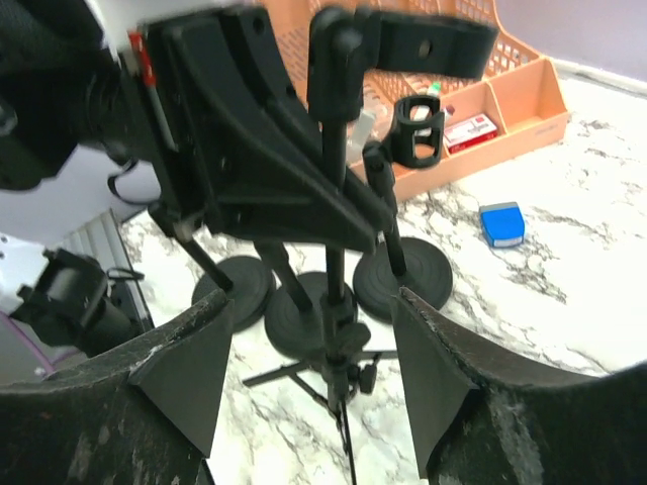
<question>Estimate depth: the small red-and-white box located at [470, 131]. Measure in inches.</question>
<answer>About 20.6 inches</answer>
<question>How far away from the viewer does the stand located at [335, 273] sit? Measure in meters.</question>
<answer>About 0.216 meters</answer>
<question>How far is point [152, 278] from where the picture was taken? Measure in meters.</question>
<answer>About 0.574 meters</answer>
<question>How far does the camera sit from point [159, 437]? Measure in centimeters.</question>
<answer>About 8.5 centimeters</answer>
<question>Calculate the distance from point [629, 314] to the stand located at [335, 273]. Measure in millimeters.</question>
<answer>About 323 millimeters</answer>
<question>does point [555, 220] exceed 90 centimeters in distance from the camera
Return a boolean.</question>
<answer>False</answer>
